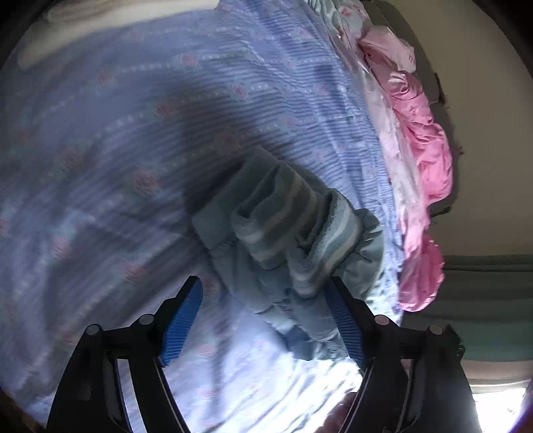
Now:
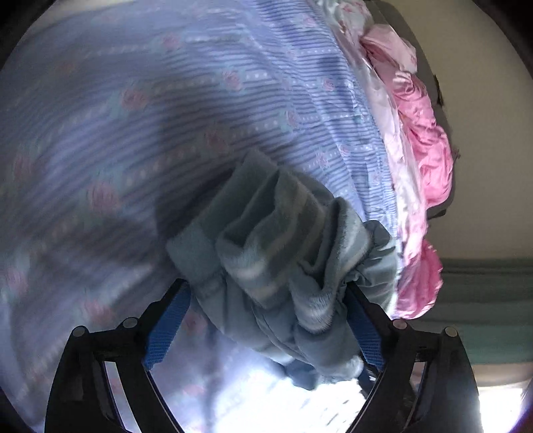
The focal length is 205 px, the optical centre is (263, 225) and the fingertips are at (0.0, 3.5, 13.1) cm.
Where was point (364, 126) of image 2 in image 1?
[357, 125]
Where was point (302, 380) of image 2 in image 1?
[301, 351]
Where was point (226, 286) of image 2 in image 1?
[235, 249]
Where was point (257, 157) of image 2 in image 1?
[261, 153]
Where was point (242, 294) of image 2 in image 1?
[247, 256]
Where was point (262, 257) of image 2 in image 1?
[262, 227]
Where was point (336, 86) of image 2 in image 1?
[331, 91]
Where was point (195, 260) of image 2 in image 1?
[213, 229]
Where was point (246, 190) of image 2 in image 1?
[253, 178]
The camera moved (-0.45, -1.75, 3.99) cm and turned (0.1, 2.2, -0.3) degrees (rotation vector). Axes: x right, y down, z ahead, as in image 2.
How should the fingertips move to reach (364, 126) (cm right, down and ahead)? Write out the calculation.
Same point in image 1: (357, 125)
Lens distortion: too large to triangulate
Estimated depth ≈ 24.8 cm
Right of the camera ≈ 14.7 cm
Down from the camera ≈ -14.6 cm
From the fingertips = (right, down, depth) − fingertips = (14.7, -14.6, 24.8) − (0.0, 3.5, 13.1) = (14.7, -18.1, 11.7) cm
Between the fingers? no
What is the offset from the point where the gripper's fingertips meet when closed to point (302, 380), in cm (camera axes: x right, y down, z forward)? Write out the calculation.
Same point in image 1: (301, 351)
Lens distortion: too large to triangulate
Estimated depth ≈ 17.1 cm
Right of the camera ≈ 4.2 cm
Down from the camera ≈ 16.7 cm
From the fingertips = (right, down, depth) − fingertips = (4.2, 16.7, 17.1) − (0.0, 3.5, 13.1) = (4.2, 13.2, 4.0) cm
Between the fingers? no
